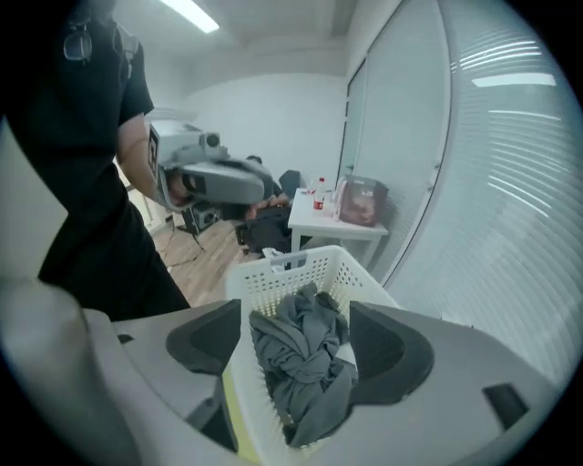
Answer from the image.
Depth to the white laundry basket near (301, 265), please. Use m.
Approx. 0.298 meters.
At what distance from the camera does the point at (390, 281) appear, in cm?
Approx. 70.4 centimeters.
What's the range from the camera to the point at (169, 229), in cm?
Approx. 213.9 centimeters.
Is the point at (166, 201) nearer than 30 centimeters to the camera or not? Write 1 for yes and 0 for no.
1
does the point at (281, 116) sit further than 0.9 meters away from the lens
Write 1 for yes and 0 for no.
1
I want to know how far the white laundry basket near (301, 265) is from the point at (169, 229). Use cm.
Approx. 301.8 centimeters.
